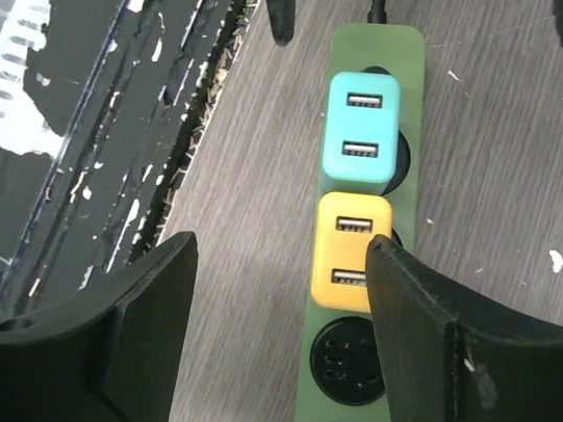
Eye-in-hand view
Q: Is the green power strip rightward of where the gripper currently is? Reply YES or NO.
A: YES
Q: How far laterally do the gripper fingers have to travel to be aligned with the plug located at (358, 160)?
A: right by 2.8 cm
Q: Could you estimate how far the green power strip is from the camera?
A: 21.1 cm
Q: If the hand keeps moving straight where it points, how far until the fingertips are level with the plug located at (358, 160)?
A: 2.5 cm
